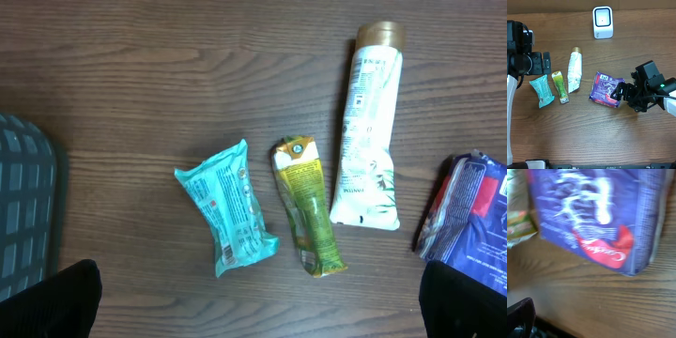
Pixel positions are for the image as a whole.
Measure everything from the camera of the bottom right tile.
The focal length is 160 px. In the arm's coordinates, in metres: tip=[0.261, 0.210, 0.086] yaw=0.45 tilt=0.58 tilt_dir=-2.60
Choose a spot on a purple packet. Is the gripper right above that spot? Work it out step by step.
Purple packet: pixel (598, 210)
Spot straight below the gripper: (638, 269)
Gap right in the image ≈ -0.030 m
Gap up in the image ≈ 0.047 m
Image right, in the arm's axes = (cos(yaw), sin(yaw)) = (cos(0.45), sin(0.45)) = (0.900, 0.435)
Image up, in the arm's axes = (-sin(yaw), cos(yaw)) = (-0.435, 0.900)
Move = gap right × image right + gap up × image up = -0.030 × (0.900, 0.435) + 0.047 × (-0.435, 0.900) = (-0.047, 0.029) m
Goal = tip + move = (0.261, 0.210) + (-0.047, 0.029) = (0.214, 0.239) m
Distance to move = √((-0.047)² + 0.029²) = 0.055 m
Lined up (within 0.02 m)? 0.055 ≥ 0.02, so no
